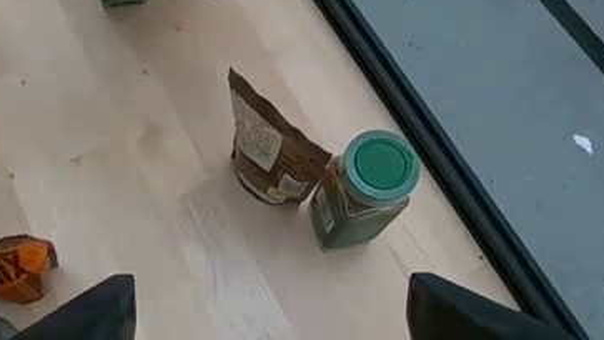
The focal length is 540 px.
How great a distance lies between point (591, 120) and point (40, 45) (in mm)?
1497

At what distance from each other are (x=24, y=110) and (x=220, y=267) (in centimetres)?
20.6

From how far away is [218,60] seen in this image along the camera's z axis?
18.21 inches

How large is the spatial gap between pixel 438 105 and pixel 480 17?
1.111 feet

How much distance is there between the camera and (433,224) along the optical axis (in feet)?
1.42

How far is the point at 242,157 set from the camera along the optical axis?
39.3 cm

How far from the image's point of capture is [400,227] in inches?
16.86

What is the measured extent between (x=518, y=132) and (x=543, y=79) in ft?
0.64

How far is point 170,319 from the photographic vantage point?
1.209ft

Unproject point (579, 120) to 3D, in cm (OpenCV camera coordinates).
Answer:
(72.6, -12.6, 156.5)

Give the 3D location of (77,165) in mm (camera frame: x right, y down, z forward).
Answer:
(-176, -4, 402)

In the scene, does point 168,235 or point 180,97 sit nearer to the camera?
point 168,235

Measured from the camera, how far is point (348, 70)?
0.48m

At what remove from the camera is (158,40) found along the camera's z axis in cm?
46.1

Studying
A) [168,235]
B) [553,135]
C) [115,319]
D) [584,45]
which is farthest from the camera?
[584,45]

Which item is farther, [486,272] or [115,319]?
[486,272]

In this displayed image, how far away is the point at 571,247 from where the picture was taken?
1401 mm

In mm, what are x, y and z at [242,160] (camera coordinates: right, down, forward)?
(-45, -7, 397)

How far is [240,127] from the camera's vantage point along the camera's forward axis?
36.6 centimetres

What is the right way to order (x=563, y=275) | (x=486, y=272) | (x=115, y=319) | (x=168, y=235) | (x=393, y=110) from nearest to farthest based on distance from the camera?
(x=115, y=319) < (x=168, y=235) < (x=486, y=272) < (x=393, y=110) < (x=563, y=275)

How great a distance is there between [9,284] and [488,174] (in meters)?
1.30

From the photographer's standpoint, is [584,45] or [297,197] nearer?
[297,197]

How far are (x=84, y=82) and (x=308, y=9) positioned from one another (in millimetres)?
210
